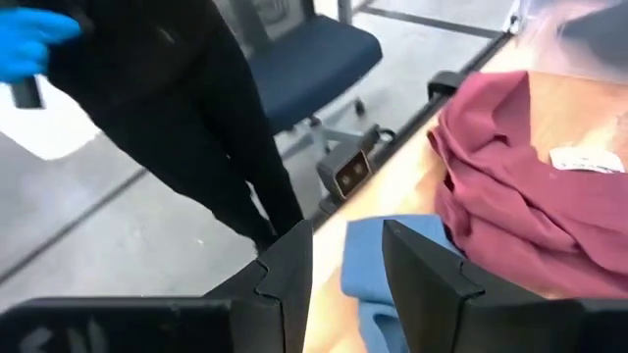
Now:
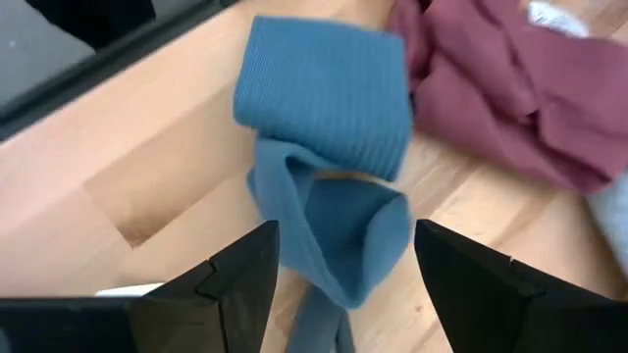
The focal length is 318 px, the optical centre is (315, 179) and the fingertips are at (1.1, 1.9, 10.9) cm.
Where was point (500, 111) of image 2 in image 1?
[543, 248]
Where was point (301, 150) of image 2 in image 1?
[385, 308]
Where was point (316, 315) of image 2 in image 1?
out of view
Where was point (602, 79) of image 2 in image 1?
out of view
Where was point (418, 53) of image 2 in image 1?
[459, 220]
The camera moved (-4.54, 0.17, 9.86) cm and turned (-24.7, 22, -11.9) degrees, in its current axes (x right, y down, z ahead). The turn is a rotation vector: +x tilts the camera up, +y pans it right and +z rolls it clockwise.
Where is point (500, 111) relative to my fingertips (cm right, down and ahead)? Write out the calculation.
Same point in image 1: (543, 248)
Lens distortion: small
Corrected for the turn = (543, 248) rotated by (24.7, -22, 11.9) degrees = (387, 135)
Disparity in x = 387 − 500 = -113 px
Pixels from centre = 387 − 315 = 72 px
Depth = (focal length × move right − pixels from centre × move ahead) ÷ disparity = (318 × (-4.54) − 72 × 9.86) ÷ (-113) = (-1443.72 − 709.92) ÷ (-113) = -2153.64 ÷ (-113) = 19.1 cm
Right of the camera ≈ 11.3 cm
Down from the camera ≈ -4.1 cm
From the fingertips = (right, down, depth) − fingertips = (11.3, -4.1, 19.1) − (1.1, 1.9, 10.9) = (10.2, -6.0, 8.2) cm
Between the fingers? no
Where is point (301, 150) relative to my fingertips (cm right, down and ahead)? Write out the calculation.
Same point in image 1: (385, 308)
Lens distortion: small
Corrected for the turn = (385, 308) rotated by (24.7, -22, 11.9) degrees = (247, 162)
Disparity in x = 247 − 301 = -54 px
Pixels from centre = 247 − 315 = -68 px
Depth = (focal length × move right − pixels from centre × move ahead) ÷ disparity = (318 × (-4.54) − (-68) × 9.86) ÷ (-54) = (-1443.72 − (-670.48)) ÷ (-54) = -773.24 ÷ (-54) = 14.3 cm
Right of the camera = (x − centre x) × depth ÷ focal length = (301 − 315) × 14.3 ÷ 318 = -0.6 cm
Down from the camera = (y − centre y) × depth ÷ focal length = (150 − 179) × 14.3 ÷ 318 = -1.3 cm
From the fingertips = (right, down, depth) − fingertips = (-0.6, -1.3, 14.3) − (1.1, 1.9, 10.9) = (-1.7, -3.2, 3.4) cm
Between the fingers? no
